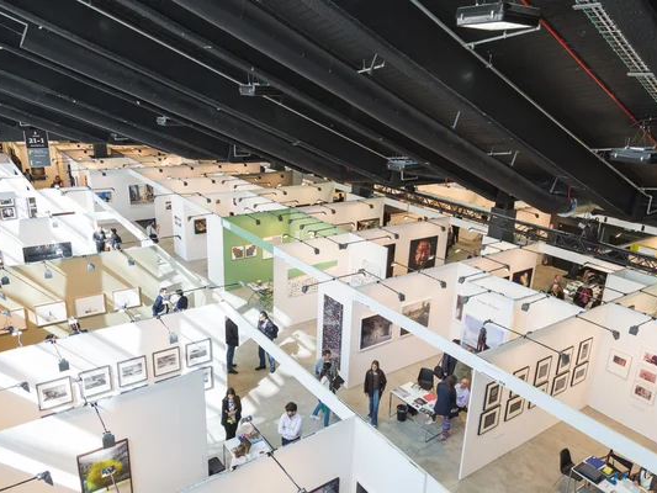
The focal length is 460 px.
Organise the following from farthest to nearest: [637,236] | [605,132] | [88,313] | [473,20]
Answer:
[637,236] → [88,313] → [605,132] → [473,20]

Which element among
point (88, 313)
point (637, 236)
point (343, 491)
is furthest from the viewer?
point (637, 236)

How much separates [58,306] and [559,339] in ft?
28.5

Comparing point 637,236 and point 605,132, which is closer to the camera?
point 605,132

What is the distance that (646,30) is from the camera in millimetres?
3748

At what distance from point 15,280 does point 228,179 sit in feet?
29.9

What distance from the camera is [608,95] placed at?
5728 millimetres

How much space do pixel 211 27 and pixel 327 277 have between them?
4363 millimetres

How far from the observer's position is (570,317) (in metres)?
7.19

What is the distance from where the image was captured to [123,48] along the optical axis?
768 centimetres

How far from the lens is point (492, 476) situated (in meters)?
6.47

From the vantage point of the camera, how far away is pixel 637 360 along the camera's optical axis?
736cm

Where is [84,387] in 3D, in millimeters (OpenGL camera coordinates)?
(-3401, -1967, -6522)

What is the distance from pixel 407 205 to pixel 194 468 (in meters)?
9.31

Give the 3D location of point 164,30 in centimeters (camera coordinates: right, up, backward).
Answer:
(-249, 329, -711)

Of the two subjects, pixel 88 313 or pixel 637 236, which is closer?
pixel 88 313

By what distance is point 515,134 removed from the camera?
651 centimetres

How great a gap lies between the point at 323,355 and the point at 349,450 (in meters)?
2.80

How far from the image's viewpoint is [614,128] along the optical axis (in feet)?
21.8

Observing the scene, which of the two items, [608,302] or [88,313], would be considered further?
[88,313]

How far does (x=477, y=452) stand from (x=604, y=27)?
5.42 m

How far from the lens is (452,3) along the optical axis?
4606mm

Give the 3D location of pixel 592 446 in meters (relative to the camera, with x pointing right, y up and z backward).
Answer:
(4.04, -3.06, -7.07)
